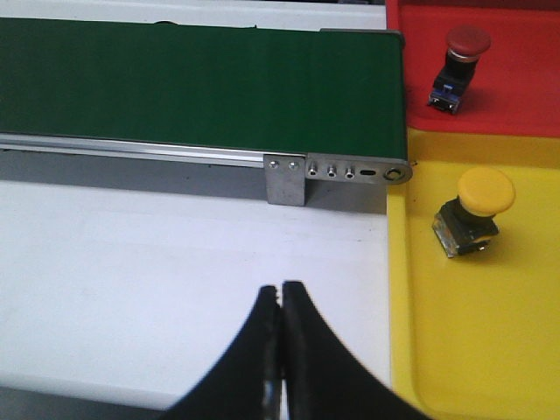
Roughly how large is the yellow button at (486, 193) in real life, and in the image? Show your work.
Actual size ≈ 3.6 cm
Opposite edges: (486, 167), (486, 216)
Apparent size = 216 − 167 = 49 px
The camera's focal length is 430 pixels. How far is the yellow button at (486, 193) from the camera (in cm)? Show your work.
Distance = focal length × actual size ÷ apparent size = 430 × 3.6 ÷ 49 = 31.6 cm
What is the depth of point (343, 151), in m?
0.330
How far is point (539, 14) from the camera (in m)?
0.521
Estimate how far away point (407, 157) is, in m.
0.326
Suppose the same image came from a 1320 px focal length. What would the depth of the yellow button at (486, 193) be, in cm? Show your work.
Distance = focal length × actual size ÷ apparent size = 1320 × 3.6 ÷ 49 = 97.0 cm
